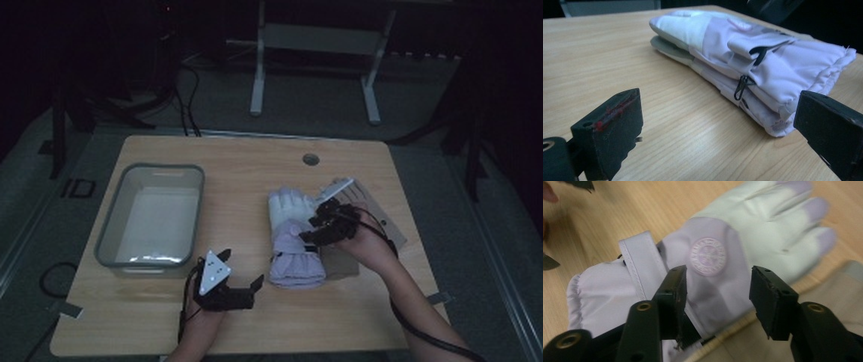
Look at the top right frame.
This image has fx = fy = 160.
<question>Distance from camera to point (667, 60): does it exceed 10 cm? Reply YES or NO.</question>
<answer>YES</answer>
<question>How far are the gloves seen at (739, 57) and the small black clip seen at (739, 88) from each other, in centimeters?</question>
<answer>~3.2 cm</answer>
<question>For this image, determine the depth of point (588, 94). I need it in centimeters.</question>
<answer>~18.2 cm</answer>
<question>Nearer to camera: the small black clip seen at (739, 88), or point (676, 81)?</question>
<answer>The small black clip seen at (739, 88)</answer>
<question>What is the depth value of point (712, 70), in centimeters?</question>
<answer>~20.4 cm</answer>
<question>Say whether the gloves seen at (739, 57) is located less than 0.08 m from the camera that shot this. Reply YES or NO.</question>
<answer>NO</answer>
